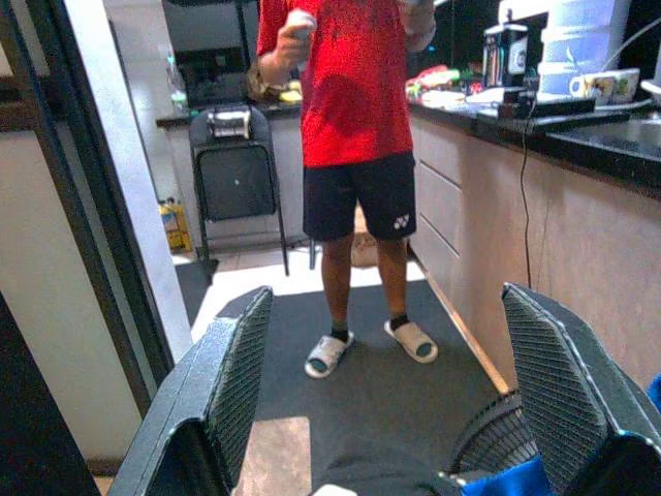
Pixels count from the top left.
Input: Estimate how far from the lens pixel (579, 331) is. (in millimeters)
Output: I'd say 84 millimeters.
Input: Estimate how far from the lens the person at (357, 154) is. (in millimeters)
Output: I'd say 1148 millimeters.
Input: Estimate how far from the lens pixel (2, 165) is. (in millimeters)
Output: I'd say 778 millimeters.
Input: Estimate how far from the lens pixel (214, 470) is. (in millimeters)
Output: I'd say 74 millimeters.
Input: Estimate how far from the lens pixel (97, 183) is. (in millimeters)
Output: I'd say 877 millimeters.
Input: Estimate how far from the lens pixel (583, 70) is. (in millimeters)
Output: I'd say 1214 millimeters.
